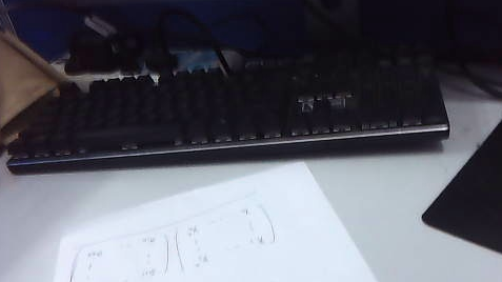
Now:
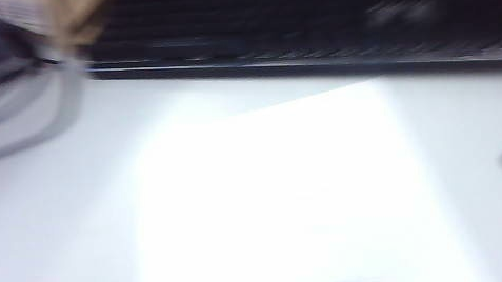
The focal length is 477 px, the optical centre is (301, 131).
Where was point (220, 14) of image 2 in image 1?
[157, 107]
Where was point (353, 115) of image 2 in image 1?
[283, 189]
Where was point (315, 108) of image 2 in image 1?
[246, 186]
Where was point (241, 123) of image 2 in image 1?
[172, 203]
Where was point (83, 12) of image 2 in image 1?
[20, 113]
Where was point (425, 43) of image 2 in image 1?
[346, 123]
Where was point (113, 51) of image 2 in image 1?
[44, 143]
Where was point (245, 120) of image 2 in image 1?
[177, 200]
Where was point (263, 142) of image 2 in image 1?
[194, 218]
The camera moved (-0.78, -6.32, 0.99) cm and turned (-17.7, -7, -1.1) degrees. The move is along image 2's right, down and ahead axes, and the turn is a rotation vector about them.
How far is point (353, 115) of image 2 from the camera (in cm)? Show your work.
In image 1: (283, 189)
Lens distortion: small
Corrected for the turn = (283, 189) rotated by (17.7, 7, 1.1) degrees = (342, 40)
Parallax in y = 40 - 115 = -75 px
Pixels from centre = 40 - 131 = -91 px
Depth = (focal length * move down - pixels from centre * move ahead) / parallax = (477 * (-6.32) - (-91) * 0.99) / (-75) = (-3014.64 - (-90.09)) / (-75) = -2924.55 / (-75) = 39.0 cm
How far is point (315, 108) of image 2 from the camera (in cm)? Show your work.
In image 1: (246, 186)
Lens distortion: small
Corrected for the turn = (246, 186) rotated by (17.7, 7, 1.1) degrees = (305, 37)
Parallax in y = 37 - 108 = -71 px
Pixels from centre = 37 - 131 = -94 px
Depth = (focal length * move down - pixels from centre * move ahead) / parallax = (477 * (-6.32) - (-94) * 0.99) / (-71) = (-3014.64 - (-93.06)) / (-71) = -2921.58 / (-71) = 41.1 cm
